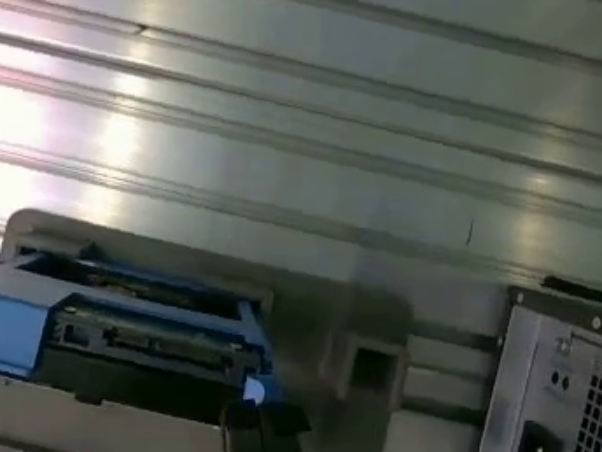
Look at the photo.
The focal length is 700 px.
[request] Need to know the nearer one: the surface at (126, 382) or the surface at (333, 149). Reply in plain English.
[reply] That's the surface at (126, 382).
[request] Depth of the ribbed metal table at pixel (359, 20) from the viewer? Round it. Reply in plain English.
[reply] It's 0.38 metres away.
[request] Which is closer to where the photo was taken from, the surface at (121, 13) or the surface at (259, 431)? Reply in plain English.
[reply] Pretty sure it's the surface at (259, 431).
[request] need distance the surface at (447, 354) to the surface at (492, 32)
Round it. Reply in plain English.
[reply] Straight line: 0.18 metres.
